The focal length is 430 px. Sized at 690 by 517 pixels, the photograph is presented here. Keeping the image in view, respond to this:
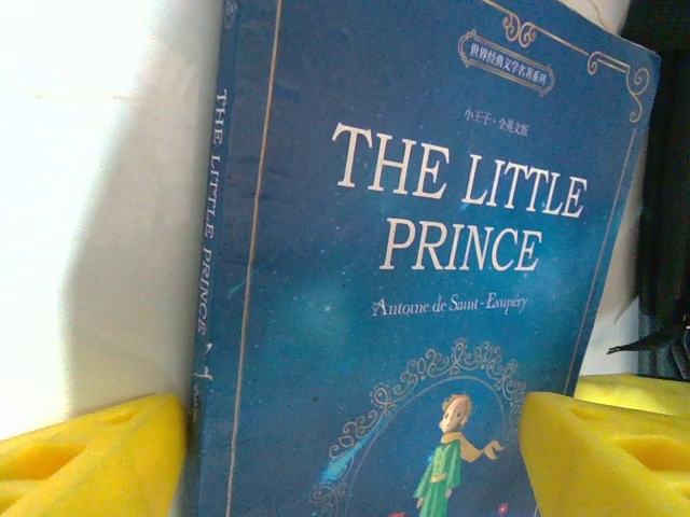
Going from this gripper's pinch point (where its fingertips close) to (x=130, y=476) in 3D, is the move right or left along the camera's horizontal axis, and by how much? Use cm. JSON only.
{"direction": "left", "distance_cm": 3.9}

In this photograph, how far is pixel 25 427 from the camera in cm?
7.9

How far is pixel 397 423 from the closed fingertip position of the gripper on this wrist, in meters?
0.034

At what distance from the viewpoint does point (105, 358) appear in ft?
0.278

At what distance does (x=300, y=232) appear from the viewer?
9.1 centimetres

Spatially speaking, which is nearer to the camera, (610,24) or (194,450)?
(194,450)

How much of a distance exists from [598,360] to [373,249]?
18.4 cm

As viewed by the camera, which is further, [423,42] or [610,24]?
[610,24]

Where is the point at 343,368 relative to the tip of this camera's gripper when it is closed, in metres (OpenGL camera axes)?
(-0.002, 0.007, -0.012)

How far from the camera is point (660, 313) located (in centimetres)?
22.0

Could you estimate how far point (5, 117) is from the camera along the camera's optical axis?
0.068 meters

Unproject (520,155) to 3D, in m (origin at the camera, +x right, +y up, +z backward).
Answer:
(0.050, 0.029, -0.122)

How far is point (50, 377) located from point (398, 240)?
7.9 centimetres

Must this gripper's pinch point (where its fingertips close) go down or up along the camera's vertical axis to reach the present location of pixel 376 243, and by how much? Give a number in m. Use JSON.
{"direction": "up", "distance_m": 0.038}

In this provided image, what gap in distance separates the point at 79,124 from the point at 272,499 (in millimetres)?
92

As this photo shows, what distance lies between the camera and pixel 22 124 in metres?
0.069

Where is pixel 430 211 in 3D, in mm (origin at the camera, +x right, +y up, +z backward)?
(22, 11, -109)

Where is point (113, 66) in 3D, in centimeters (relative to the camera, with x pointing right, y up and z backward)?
(-4.1, 3.4, -7.4)

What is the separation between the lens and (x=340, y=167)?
92mm

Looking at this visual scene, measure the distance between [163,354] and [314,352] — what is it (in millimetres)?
33

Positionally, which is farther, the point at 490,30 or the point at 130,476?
the point at 490,30

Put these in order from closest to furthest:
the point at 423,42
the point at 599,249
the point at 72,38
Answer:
the point at 72,38 → the point at 423,42 → the point at 599,249

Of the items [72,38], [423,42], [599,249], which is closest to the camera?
[72,38]

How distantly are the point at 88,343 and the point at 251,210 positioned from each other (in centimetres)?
4.1

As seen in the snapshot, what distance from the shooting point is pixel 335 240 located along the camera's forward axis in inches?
3.77

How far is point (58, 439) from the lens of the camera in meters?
0.072

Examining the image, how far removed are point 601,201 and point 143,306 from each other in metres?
0.149
